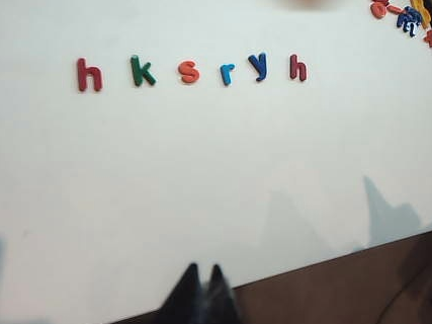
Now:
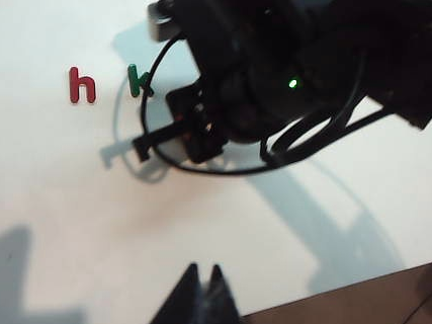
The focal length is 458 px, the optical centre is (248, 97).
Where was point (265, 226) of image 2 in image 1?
[261, 203]
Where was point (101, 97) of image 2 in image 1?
[107, 86]
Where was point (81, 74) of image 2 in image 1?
[88, 64]
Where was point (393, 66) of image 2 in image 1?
moved
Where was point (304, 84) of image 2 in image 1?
moved
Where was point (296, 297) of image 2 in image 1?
[291, 267]
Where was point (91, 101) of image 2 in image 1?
[98, 90]
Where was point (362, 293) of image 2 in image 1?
[347, 279]
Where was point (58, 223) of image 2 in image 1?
[72, 202]
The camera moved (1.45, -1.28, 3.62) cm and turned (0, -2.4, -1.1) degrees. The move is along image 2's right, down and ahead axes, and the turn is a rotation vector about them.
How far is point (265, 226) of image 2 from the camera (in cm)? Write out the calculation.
Match in image 1: (261, 203)
Lens distortion: small
Without the rotation = (261, 203) rotated by (0, 2.4, 1.1) degrees = (278, 204)
Disparity in y = 204 - 226 = -22 px
Pixels from centre = 204 - 97 = 107 px
Depth = (focal length * move down - pixels from centre * move ahead) / disparity = (458 * (-1.28) - 107 * 3.62) / (-22) = (-586.24 - 387.34) / (-22) = -973.58 / (-22) = 44.3 cm
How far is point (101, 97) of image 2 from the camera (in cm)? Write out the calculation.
Match in image 1: (107, 86)
Lens distortion: small
Without the rotation = (107, 86) rotated by (0, 2.4, 1.1) degrees = (128, 84)
Disparity in x = 128 - 101 = 27 px
Pixels from centre = 128 - 248 = -120 px
Depth = (focal length * move right - pixels from centre * move ahead) / disparity = (458 * 1.45 - (-120) * 3.62) / 27 = (664.1 - (-434.4)) / 27 = 1098.5 / 27 = 40.7 cm
